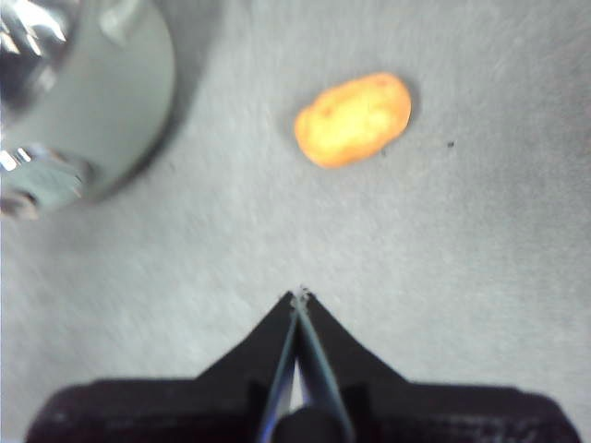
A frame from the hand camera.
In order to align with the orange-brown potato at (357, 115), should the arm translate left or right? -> Right
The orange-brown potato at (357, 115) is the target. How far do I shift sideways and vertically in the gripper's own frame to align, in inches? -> 1.6 in right; 1.3 in up
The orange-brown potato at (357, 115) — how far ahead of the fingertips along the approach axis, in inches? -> Around 7.9 in
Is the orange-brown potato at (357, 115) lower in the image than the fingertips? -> No
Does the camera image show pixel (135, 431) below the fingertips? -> Yes
